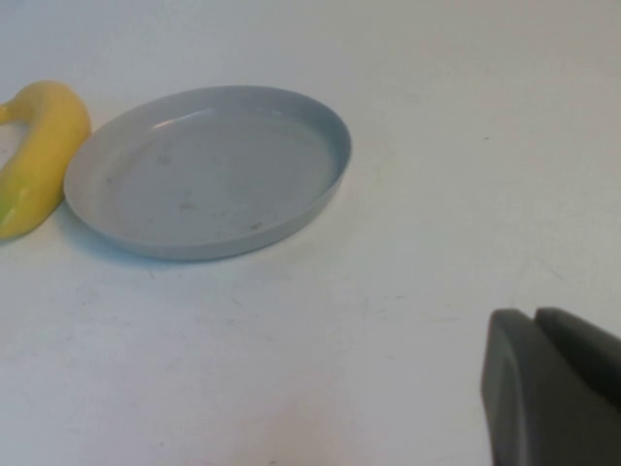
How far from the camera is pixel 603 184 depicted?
372mm

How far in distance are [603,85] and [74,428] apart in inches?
17.32

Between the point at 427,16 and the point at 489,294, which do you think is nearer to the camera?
the point at 489,294

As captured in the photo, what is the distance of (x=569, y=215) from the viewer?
1.159 feet

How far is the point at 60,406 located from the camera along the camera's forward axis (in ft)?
0.93

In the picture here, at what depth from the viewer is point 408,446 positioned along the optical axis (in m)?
0.25

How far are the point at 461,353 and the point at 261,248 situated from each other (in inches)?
5.28

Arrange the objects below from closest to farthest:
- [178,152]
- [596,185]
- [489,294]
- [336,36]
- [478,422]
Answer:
[478,422], [489,294], [596,185], [178,152], [336,36]

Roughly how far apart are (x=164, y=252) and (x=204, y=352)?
74 millimetres

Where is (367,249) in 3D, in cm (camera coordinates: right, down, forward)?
(3.5, 0.3, 34.6)

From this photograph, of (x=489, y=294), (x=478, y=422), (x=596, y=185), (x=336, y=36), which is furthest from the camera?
(x=336, y=36)

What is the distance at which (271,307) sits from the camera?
31.9cm

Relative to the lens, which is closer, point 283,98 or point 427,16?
point 283,98

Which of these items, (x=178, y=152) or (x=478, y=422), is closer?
(x=478, y=422)

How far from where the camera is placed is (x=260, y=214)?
14.75 inches

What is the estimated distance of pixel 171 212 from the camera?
38.6 centimetres

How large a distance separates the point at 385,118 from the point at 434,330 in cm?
21.2

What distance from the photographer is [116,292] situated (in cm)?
33.9

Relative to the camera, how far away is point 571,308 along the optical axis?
0.985 ft

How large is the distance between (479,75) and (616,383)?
0.45 m

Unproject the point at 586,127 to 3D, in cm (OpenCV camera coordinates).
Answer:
(19.7, -8.4, 42.2)

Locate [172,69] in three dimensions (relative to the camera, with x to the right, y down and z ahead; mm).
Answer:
(-129, -166, 559)

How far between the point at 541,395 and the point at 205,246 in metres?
0.27
